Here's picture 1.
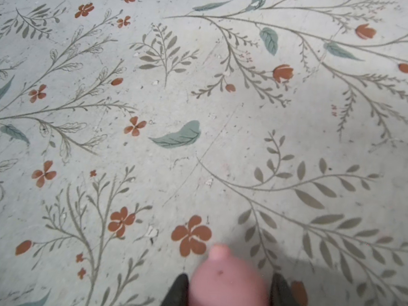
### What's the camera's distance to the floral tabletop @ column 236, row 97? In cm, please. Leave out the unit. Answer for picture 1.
14.0

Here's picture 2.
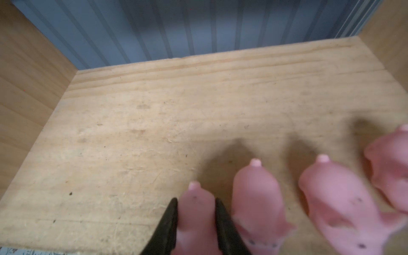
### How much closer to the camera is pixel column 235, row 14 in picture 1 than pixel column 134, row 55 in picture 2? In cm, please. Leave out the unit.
19.3

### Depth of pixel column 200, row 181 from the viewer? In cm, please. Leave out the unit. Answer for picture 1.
12.5

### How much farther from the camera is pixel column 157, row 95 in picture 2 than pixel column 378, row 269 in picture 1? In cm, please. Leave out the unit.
7.7

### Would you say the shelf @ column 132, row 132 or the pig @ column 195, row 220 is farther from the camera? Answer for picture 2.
shelf

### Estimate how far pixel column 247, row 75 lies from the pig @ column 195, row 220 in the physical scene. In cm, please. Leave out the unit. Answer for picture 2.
14.1

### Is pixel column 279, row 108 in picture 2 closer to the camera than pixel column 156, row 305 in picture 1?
no

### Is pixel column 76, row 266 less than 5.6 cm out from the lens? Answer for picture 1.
no

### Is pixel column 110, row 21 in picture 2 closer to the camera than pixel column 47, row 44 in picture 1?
no

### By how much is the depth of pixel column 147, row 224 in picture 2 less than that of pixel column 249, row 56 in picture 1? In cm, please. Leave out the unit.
4.3

